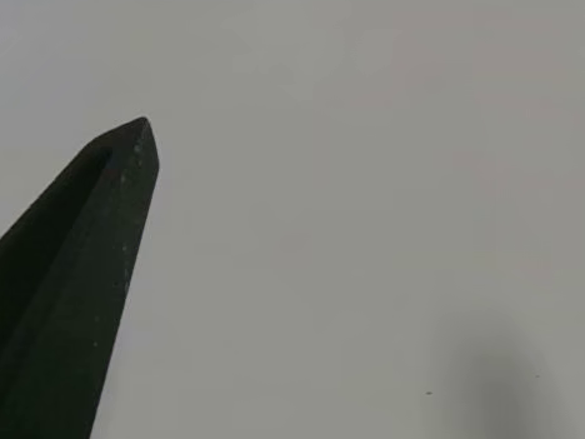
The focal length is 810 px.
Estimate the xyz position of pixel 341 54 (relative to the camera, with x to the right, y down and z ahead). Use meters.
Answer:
(0.018, -0.059, 0.286)

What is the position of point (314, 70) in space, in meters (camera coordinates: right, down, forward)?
(0.008, -0.053, 0.284)

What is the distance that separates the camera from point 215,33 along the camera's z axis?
1.018 feet

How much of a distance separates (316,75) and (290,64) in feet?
0.042

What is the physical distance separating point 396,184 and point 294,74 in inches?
2.67

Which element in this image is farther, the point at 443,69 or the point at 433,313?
the point at 443,69

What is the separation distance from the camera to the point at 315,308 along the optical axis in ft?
0.711

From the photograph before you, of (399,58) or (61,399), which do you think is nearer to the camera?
(61,399)

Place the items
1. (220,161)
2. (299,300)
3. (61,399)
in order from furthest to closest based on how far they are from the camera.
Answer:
1. (220,161)
2. (299,300)
3. (61,399)

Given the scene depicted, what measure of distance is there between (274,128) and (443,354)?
103mm

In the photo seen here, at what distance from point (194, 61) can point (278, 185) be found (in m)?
0.077

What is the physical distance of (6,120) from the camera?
299 mm

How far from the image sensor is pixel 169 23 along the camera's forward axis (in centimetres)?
32.0

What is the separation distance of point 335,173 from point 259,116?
0.132 feet

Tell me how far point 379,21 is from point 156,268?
0.415 feet

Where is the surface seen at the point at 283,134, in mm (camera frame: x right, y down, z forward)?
(-2, -28, 265)

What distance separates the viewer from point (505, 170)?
23.4 centimetres

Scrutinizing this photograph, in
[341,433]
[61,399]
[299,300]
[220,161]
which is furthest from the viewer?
[220,161]

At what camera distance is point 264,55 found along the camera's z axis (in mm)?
295

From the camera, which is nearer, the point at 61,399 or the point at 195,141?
the point at 61,399

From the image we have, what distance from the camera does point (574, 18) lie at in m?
0.275

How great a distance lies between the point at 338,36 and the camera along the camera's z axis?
0.293 meters

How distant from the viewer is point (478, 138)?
0.245 metres
